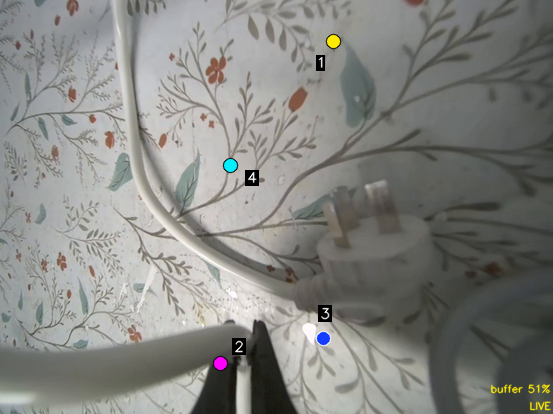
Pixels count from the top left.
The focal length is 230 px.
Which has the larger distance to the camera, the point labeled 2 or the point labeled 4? point labeled 4
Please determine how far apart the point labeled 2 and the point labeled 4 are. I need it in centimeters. 8.3
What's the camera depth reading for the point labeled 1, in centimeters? 9.8
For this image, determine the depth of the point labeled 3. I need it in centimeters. 11.4
